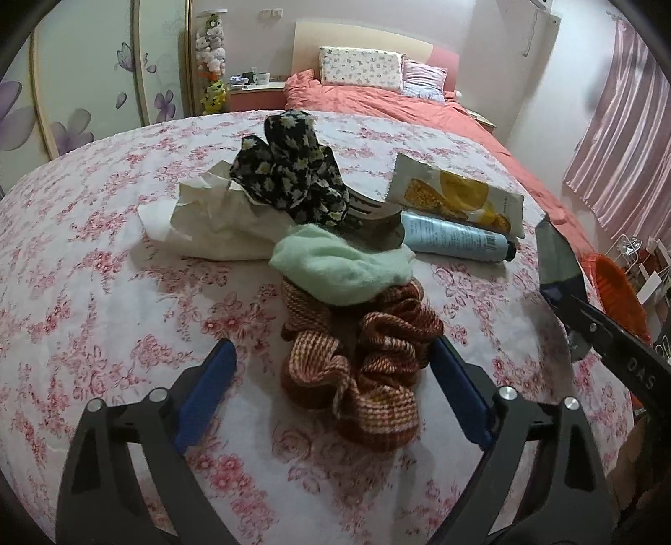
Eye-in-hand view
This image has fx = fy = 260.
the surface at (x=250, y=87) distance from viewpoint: 1445 millimeters
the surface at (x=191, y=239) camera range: 132 millimeters
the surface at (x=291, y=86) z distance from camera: 1356 millimeters
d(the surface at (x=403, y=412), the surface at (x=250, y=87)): 2064 millimeters
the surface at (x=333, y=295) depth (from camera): 101 millimeters
